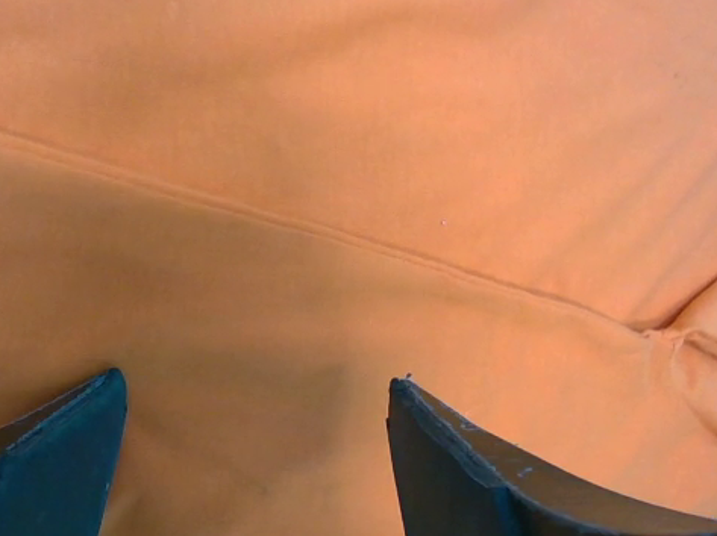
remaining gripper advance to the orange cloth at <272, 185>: 5.4 centimetres.
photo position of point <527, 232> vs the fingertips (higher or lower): Higher.
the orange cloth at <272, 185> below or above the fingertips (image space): Above.
